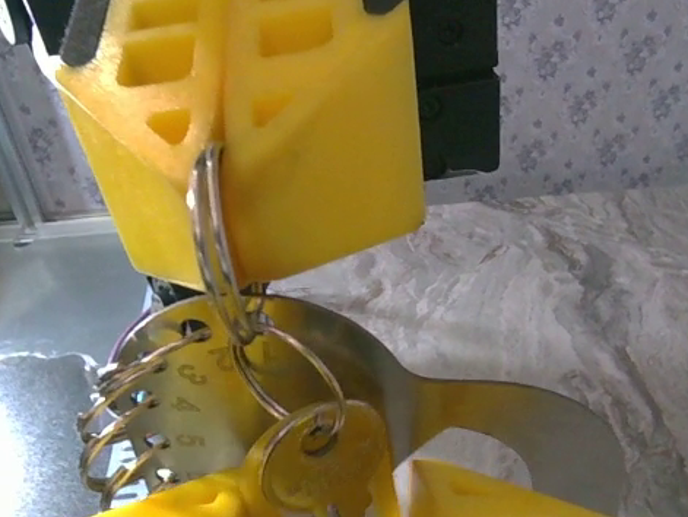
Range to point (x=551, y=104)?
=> about 75.0 cm
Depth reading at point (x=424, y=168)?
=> about 14.4 cm
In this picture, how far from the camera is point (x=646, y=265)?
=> about 64.2 cm
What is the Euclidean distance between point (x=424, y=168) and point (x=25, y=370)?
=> about 51.5 cm
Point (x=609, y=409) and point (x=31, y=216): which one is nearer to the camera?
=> point (x=609, y=409)
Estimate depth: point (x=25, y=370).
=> about 52.6 cm
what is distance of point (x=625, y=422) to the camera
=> about 47.2 cm
